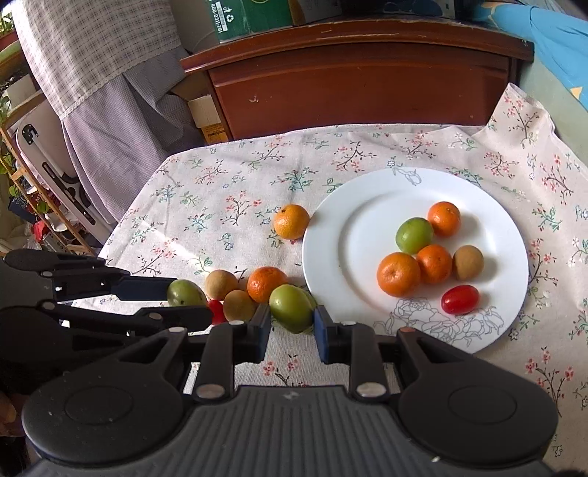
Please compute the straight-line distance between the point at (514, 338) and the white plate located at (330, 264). 16.6 centimetres.
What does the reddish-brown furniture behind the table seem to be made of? Polished wood
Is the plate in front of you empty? No, there are several small, round fruit-like items on it.
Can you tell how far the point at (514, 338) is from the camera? 14.5 centimetres.
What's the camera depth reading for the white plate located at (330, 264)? 22.2 centimetres.
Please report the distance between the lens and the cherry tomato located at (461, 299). 16.4 centimetres.
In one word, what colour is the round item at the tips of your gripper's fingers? Green
